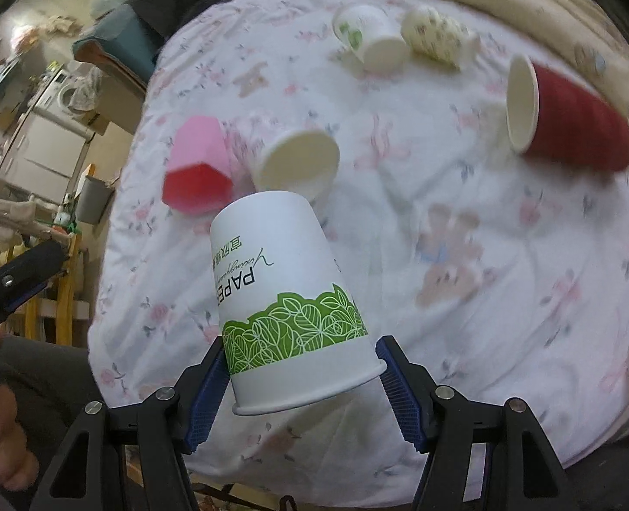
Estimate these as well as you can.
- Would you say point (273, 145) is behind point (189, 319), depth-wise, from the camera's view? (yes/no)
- No
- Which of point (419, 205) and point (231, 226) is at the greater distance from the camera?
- Point (419, 205)
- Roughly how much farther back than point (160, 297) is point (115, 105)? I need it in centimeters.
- 37.3cm
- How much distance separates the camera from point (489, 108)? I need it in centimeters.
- 18.7cm
